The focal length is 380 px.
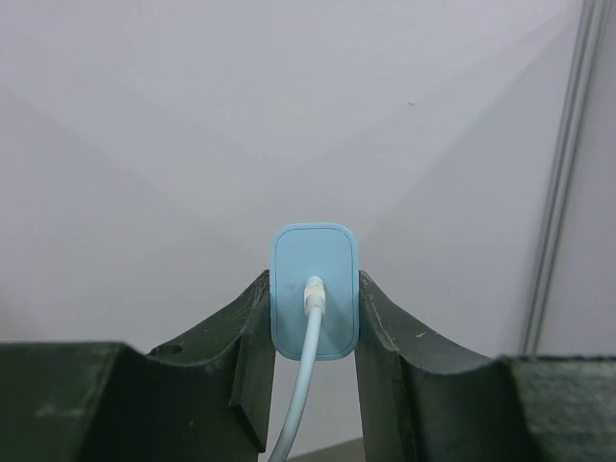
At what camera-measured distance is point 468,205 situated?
29.80 inches

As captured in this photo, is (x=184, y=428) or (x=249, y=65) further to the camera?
(x=249, y=65)

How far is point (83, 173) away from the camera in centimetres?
52.7

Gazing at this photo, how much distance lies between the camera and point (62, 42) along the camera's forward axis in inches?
19.17

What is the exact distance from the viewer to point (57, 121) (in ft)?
1.662

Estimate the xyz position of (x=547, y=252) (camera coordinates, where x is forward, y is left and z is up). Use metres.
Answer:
(0.843, -0.530, -0.047)

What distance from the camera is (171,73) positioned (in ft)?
1.755

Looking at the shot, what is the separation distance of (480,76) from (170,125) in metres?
0.558

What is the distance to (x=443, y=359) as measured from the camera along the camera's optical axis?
68 millimetres

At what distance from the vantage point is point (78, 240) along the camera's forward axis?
547 millimetres

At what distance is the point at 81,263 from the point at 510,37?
2.744 ft

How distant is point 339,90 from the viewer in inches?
24.21

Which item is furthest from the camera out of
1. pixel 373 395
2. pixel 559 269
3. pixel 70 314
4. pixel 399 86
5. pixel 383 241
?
pixel 559 269

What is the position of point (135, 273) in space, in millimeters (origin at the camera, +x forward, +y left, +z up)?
(585, 278, -66)

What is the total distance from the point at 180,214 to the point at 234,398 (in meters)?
0.550

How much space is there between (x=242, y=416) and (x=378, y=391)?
3.3cm

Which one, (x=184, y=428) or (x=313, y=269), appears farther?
(x=313, y=269)
